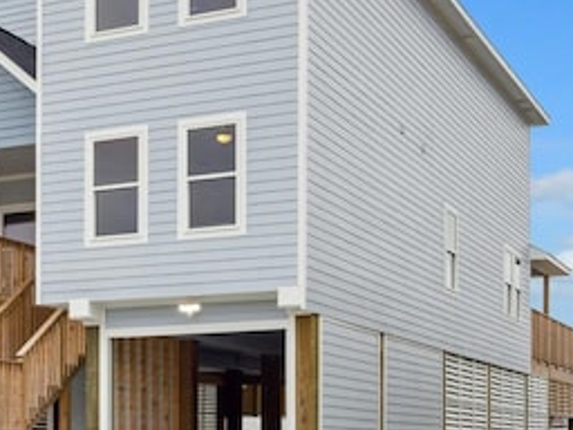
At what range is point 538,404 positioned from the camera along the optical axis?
113ft

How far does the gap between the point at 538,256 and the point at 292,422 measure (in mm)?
22609

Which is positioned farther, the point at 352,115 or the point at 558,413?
the point at 558,413

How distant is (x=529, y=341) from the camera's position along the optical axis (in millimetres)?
33590

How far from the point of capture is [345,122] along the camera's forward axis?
20.6 meters

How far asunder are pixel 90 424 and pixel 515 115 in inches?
635

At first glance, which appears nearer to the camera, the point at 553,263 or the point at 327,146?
the point at 327,146

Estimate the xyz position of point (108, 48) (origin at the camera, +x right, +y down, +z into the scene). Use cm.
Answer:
(-248, -233, 2017)

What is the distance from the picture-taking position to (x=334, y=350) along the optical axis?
1992 cm

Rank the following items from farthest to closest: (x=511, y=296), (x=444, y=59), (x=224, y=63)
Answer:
(x=511, y=296)
(x=444, y=59)
(x=224, y=63)

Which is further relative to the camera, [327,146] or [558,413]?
[558,413]

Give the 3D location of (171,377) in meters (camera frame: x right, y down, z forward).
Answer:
(-1.75, 2.48, 22.10)

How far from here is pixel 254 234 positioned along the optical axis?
1903 cm

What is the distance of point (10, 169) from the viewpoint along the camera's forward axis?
24.0m

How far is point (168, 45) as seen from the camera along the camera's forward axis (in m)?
19.7

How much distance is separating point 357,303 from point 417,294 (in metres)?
3.71

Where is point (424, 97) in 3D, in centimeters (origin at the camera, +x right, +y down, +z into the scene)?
(234, -201, 2526)

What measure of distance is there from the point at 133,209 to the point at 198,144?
4.32 feet

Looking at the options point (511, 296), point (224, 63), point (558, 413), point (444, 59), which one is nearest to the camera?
point (224, 63)

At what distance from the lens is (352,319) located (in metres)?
20.8

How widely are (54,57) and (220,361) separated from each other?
10.6 meters

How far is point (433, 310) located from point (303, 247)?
7.24 metres

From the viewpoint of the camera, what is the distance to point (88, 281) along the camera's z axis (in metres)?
20.0
